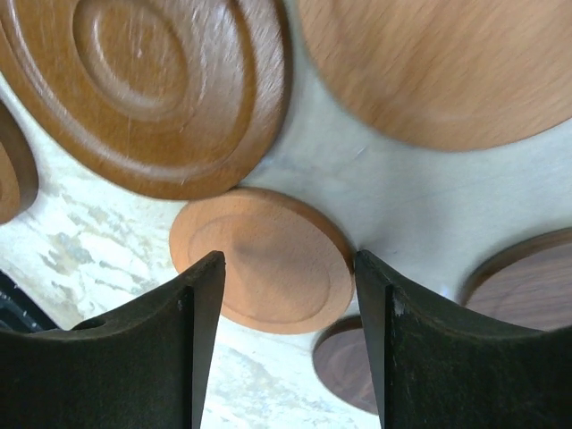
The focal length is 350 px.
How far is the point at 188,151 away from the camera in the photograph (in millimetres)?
129

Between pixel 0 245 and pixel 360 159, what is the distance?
0.24 m

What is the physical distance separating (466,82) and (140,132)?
0.361ft

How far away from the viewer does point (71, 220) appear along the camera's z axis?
0.19 meters

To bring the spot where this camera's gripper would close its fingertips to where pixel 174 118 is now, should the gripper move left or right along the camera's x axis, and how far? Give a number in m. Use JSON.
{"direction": "left", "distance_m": 0.040}

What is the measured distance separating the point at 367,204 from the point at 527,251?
0.190 ft

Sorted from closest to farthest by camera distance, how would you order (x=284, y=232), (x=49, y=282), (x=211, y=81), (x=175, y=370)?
(x=175, y=370)
(x=211, y=81)
(x=284, y=232)
(x=49, y=282)

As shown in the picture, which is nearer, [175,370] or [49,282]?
[175,370]

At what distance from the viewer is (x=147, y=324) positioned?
0.07 m

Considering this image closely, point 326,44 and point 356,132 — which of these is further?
point 356,132

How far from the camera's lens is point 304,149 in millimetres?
127

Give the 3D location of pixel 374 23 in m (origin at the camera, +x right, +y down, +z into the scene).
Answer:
(0.022, -0.052, 0.092)

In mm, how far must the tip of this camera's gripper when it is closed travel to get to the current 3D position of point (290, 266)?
7

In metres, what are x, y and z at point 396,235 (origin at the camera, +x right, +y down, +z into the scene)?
(0.041, 0.006, 0.139)

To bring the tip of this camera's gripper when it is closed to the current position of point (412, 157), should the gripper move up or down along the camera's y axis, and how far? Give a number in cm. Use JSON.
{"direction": "up", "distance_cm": 3.6}

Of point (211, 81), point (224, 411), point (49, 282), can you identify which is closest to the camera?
point (211, 81)

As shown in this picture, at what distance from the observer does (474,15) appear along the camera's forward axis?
85 millimetres

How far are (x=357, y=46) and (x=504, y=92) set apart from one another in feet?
0.14

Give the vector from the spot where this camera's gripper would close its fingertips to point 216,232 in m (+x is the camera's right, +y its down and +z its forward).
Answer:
(-0.032, -0.010, 0.007)

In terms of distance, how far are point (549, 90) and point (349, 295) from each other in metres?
0.10

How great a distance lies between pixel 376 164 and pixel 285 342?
0.422 feet

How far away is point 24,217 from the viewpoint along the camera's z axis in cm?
20.0

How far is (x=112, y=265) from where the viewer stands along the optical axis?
0.21 meters

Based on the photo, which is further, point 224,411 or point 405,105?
point 224,411

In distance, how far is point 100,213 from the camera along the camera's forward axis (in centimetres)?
17.9

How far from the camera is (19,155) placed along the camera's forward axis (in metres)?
0.16

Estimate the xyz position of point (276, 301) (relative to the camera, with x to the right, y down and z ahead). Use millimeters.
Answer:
(-7, 40, 170)
